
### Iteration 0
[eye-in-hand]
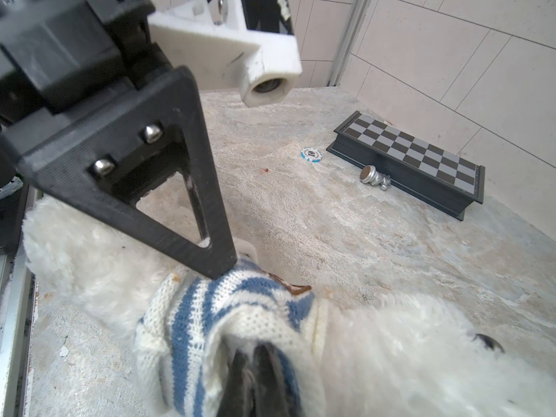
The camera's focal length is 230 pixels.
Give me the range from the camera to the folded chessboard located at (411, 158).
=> 451 mm
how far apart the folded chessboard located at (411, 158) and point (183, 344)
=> 469 mm
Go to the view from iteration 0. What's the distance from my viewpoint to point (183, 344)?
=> 84 mm

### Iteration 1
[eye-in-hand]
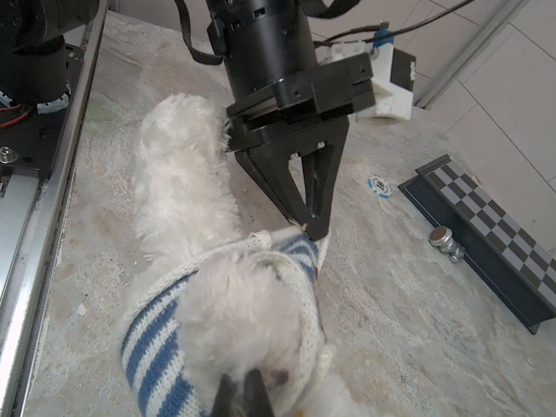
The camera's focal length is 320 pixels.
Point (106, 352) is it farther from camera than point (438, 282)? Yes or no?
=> no
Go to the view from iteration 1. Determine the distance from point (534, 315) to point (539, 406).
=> 111 mm
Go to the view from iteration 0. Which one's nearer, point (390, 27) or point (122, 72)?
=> point (122, 72)
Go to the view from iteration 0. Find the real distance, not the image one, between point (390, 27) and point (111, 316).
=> 781 mm
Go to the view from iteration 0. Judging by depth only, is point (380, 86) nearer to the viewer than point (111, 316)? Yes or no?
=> no
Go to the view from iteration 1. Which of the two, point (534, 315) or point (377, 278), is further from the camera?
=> point (534, 315)
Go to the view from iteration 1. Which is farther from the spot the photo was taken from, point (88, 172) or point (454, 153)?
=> point (454, 153)
